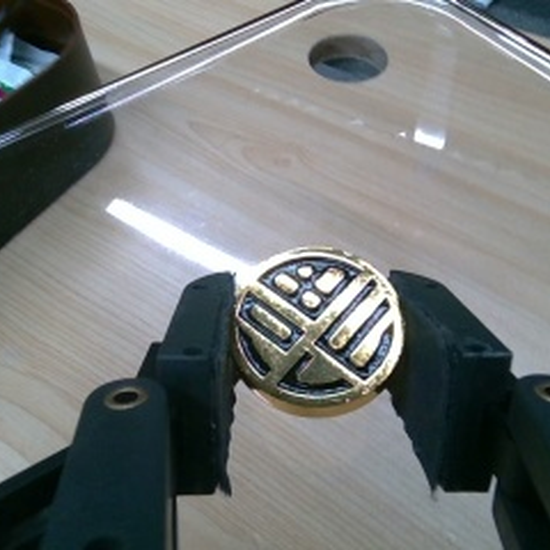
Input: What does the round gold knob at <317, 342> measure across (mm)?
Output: Around 27mm across.
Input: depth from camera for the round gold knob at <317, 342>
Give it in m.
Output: Approximately 0.079m.
